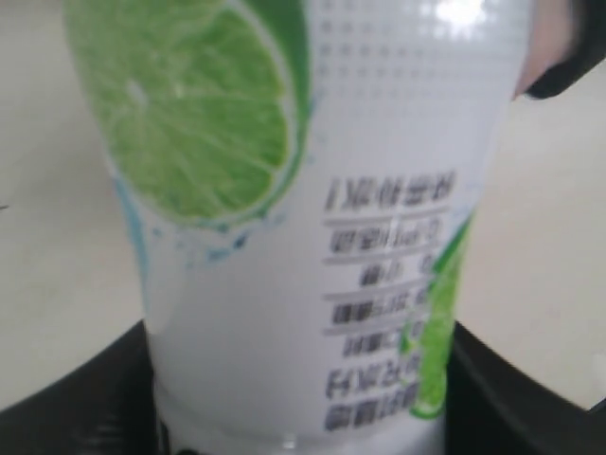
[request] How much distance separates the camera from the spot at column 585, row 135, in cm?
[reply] 34.3 centimeters
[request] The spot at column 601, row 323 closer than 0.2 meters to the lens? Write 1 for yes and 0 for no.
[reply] 0
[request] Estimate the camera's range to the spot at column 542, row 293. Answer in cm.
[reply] 34.7 centimeters
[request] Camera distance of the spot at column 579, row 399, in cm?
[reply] 37.2 centimeters
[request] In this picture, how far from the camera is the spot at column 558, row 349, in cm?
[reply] 35.9 centimeters
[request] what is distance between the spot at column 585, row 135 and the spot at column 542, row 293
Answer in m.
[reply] 0.120 meters
